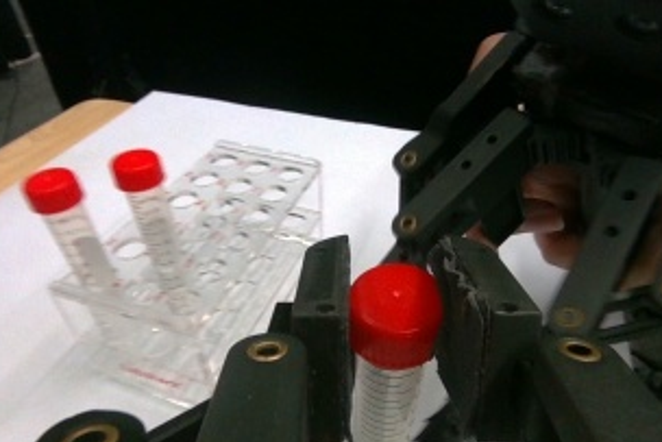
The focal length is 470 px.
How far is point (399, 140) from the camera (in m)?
0.479
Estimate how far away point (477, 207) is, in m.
0.150
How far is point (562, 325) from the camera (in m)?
0.111
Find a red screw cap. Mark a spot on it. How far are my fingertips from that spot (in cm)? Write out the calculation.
Where the fingertips would meet: pixel (394, 289), depth ≈ 11.2 cm
Red screw cap: pixel (138, 168), depth ≈ 20.0 cm
Ahead = object depth − fingertip depth = 20.0 − 11.2 = 8.8 cm
Right of the fingertips ≈ -10.0 cm
Down from the fingertips ≈ -4.6 cm
Straight-line distance = √(ahead² + right² + down²) = √(8.8² + (-10.0)² + (-4.6)²) = 14.1 cm
